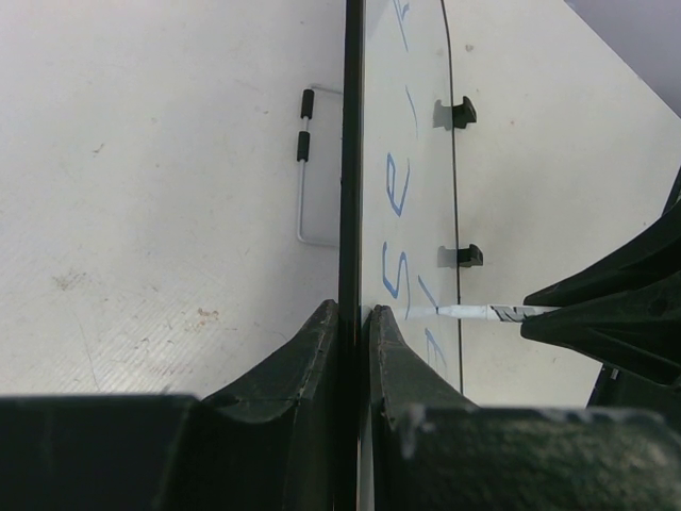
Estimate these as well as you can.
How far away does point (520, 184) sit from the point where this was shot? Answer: 48.6 cm
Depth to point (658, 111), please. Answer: 58.7 cm
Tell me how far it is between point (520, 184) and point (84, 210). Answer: 40.9 cm
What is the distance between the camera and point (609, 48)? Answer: 58.5 cm
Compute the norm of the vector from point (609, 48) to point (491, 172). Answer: 29.3 cm
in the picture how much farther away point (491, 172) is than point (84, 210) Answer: 12.4 cm
